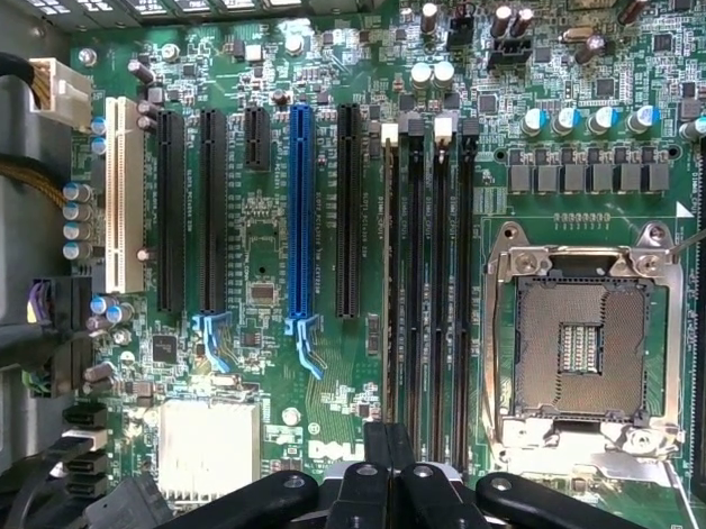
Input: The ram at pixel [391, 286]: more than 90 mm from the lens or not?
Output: yes
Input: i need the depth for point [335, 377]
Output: 196 mm
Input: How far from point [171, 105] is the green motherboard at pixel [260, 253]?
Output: 81 mm
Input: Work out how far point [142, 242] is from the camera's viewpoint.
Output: 203 mm
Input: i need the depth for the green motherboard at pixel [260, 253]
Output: 200 mm
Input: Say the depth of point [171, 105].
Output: 204 mm
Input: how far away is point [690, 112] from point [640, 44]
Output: 34 mm
